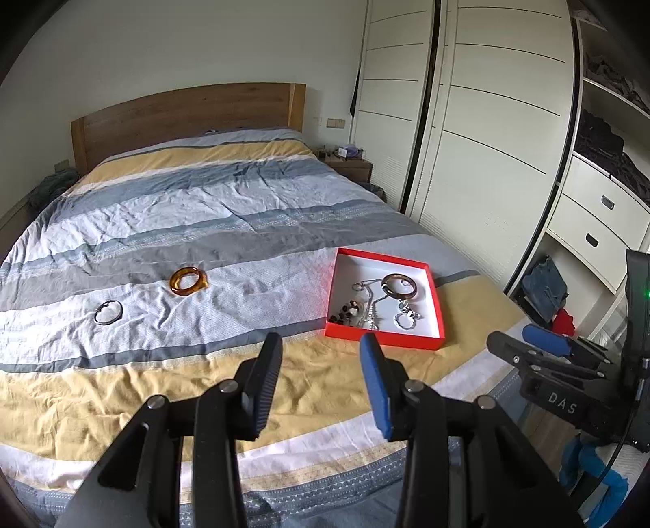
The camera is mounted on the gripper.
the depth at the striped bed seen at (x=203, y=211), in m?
Depth: 0.711 metres.

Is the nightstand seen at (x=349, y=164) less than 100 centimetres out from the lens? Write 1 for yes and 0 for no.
0

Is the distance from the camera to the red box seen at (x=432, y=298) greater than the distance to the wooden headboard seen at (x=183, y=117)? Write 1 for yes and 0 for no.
0

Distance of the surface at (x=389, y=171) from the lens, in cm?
167.6 centimetres.

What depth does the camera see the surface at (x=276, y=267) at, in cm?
Roughly 51.5 centimetres.

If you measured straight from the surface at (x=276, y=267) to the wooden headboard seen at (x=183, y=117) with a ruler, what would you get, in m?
Straight line: 1.584 metres.

